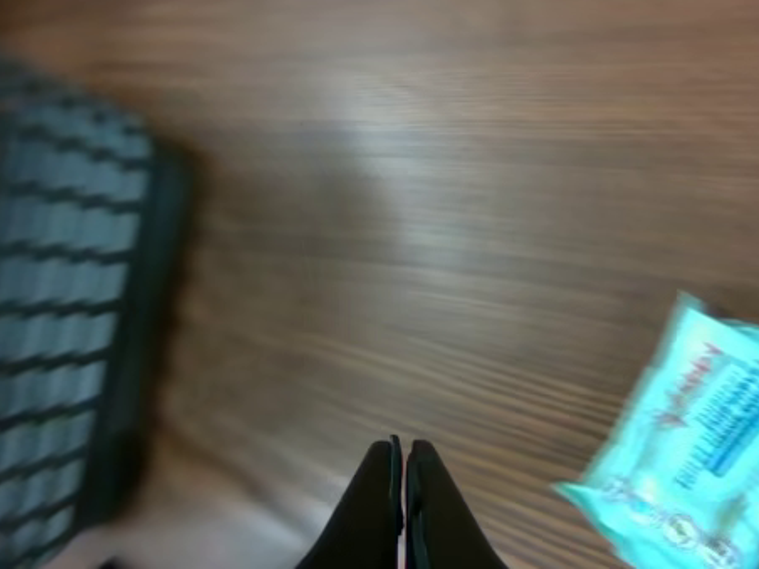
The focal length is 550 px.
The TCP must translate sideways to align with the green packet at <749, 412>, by 13 centimetres right.
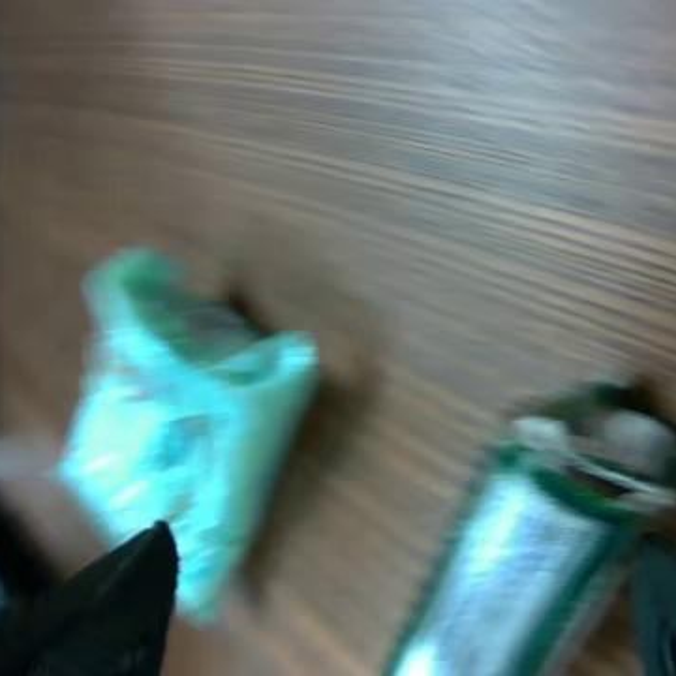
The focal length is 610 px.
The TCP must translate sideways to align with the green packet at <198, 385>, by 5 centimetres left.
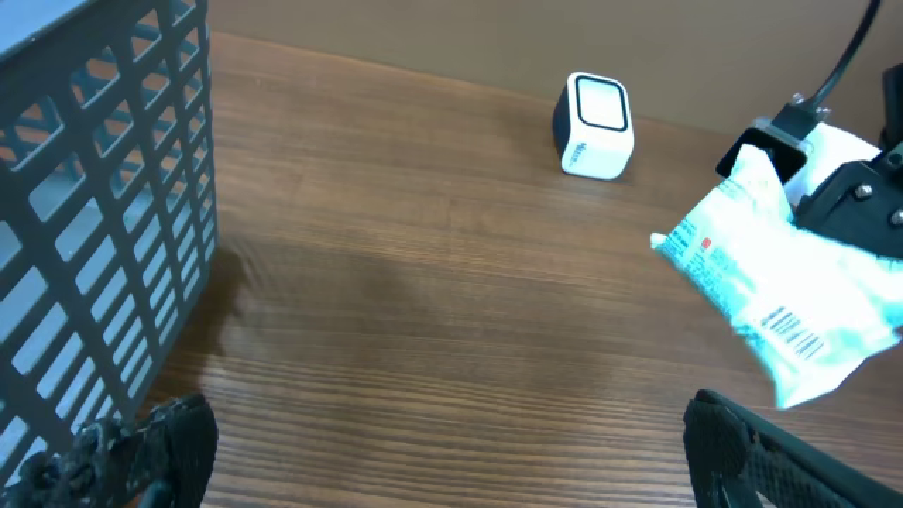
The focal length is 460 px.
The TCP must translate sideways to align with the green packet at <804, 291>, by 18 centimetres right.
